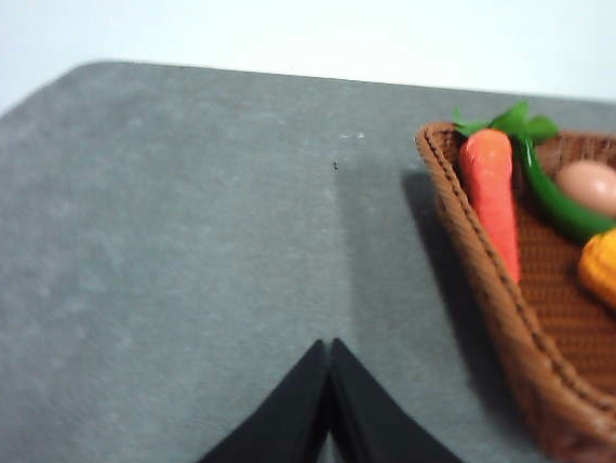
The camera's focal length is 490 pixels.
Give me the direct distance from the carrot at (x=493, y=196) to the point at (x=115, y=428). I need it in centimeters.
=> 27.4
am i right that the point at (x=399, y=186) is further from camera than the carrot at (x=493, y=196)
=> Yes.
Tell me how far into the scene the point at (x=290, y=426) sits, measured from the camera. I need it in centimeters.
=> 8.1
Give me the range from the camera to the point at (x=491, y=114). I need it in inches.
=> 25.0
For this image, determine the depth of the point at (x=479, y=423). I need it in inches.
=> 9.6
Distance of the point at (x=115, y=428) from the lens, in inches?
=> 9.1
